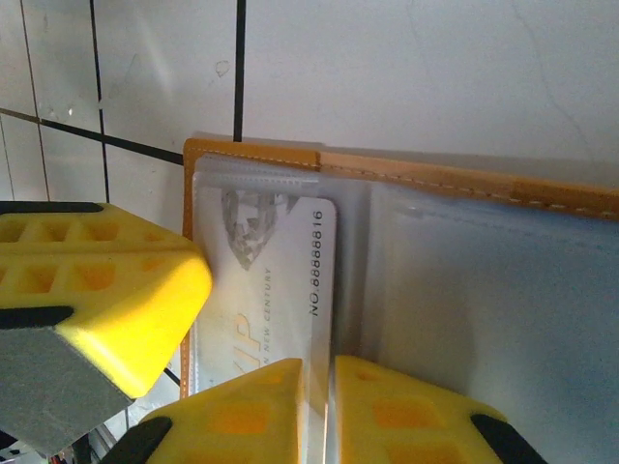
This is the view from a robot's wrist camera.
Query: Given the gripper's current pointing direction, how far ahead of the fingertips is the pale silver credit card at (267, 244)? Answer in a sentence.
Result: Along where the gripper points, the separation between its tips and the pale silver credit card at (267, 244) is 2.1 cm.
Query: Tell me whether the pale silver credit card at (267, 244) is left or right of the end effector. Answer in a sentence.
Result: The side of the gripper that the pale silver credit card at (267, 244) is on is the left.
